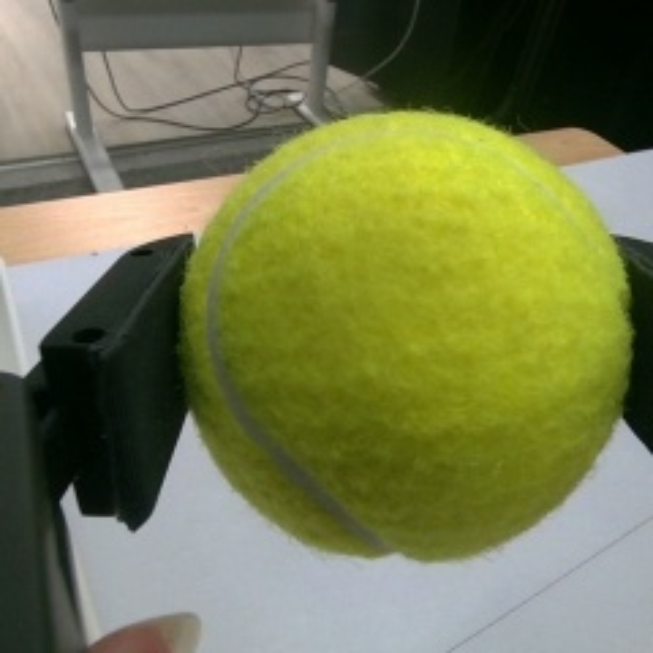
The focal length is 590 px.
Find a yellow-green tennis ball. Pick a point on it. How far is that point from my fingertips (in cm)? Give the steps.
Where the fingertips would meet: pixel (385, 301), depth ≈ 10.8 cm
Yellow-green tennis ball: pixel (401, 333), depth ≈ 7.7 cm
Ahead = object depth - fingertip depth = 7.7 - 10.8 = -3.1 cm
Right of the fingertips ≈ 0.1 cm
Down from the fingertips ≈ 0.5 cm
Distance = √(ahead² + right² + down²) = √((-3.1)² + 0.1² + 0.5²) = 3.1 cm
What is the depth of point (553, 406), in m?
0.081
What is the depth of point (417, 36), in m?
1.912
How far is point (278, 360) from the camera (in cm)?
8.1
